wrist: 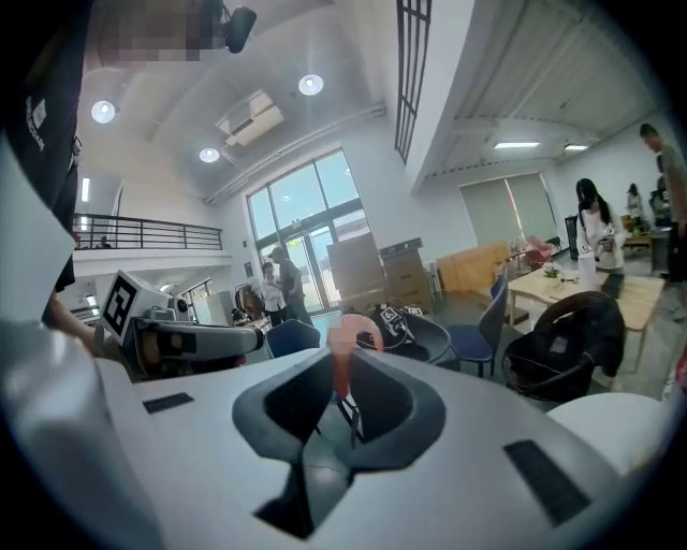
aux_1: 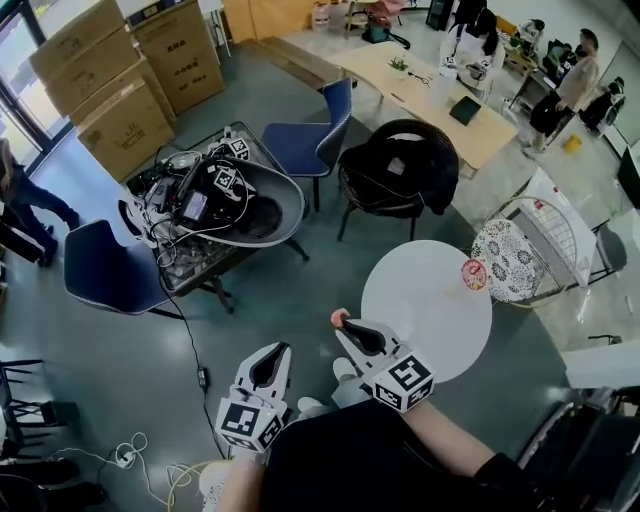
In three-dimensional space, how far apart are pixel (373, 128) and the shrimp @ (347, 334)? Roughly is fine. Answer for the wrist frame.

Approximately 5.0 m.

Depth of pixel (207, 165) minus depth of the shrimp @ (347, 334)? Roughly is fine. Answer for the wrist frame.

My estimate is 3.3 m.

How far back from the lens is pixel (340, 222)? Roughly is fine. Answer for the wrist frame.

Close to 4.2 m.

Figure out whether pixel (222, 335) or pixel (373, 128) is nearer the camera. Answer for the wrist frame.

The closer one is pixel (222, 335).

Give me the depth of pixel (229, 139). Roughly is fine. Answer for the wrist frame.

It's 2.8 m away.

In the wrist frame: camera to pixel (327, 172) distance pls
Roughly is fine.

About 4.1 m.

